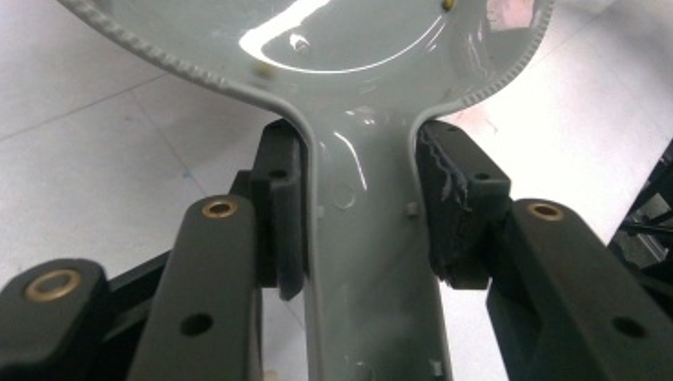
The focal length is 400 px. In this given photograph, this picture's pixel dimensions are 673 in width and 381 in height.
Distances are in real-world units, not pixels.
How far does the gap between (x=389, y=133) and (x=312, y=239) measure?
0.107ft

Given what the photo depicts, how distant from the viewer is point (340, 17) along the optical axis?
0.122 meters

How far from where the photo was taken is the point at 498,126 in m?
0.231

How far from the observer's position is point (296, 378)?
0.143 metres

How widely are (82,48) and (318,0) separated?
102 mm

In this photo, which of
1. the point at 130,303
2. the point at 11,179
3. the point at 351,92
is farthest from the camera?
the point at 11,179

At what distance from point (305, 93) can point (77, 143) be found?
3.71 inches

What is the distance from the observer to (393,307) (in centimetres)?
8.3

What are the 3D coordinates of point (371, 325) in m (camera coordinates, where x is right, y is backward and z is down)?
(0.007, -0.081, 0.028)

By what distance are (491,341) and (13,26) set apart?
235 mm

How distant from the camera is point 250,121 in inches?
6.84

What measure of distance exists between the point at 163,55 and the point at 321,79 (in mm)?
45

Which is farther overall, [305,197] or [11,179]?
[11,179]

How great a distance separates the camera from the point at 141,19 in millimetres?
96

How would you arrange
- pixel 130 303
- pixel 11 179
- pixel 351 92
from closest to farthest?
pixel 130 303, pixel 351 92, pixel 11 179

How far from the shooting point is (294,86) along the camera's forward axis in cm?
10.9

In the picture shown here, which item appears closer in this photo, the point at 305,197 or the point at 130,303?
the point at 130,303

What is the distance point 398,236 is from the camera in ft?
0.293

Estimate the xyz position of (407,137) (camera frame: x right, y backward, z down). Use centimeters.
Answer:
(1.7, -9.6, -1.3)

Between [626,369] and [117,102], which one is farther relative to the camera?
[117,102]

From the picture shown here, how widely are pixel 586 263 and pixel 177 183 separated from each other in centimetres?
13.5

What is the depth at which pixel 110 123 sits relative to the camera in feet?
0.493

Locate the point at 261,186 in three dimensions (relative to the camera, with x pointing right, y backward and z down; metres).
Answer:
(-0.015, -0.078, -0.001)
